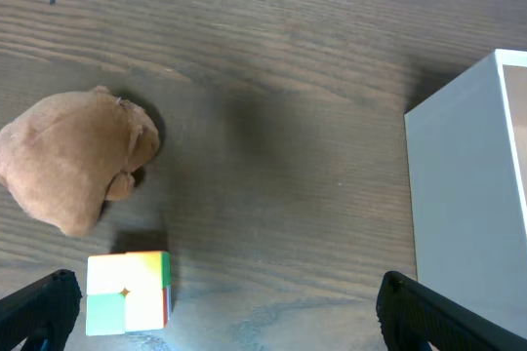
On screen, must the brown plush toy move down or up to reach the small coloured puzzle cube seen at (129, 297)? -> down
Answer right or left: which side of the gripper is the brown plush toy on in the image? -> left
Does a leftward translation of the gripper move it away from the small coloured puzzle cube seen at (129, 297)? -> no
